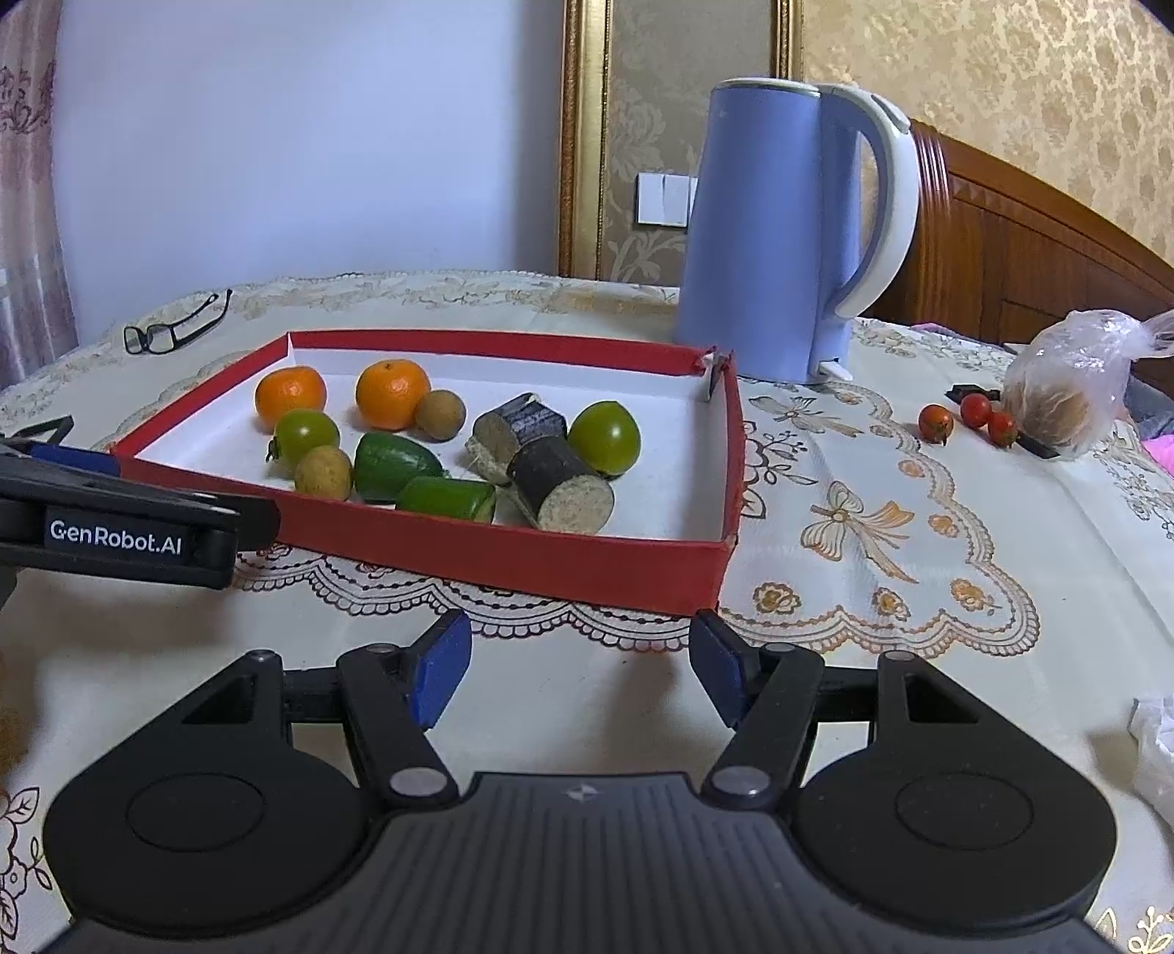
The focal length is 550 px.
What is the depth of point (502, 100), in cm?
78.2
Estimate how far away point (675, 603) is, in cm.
18.4
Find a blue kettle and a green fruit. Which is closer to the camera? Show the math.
Blue kettle: pixel (776, 282), depth ≈ 35.1 cm
Green fruit: pixel (605, 435), depth ≈ 24.8 cm
Comparison: 24.8 < 35.1
Closer: green fruit
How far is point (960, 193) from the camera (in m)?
0.756
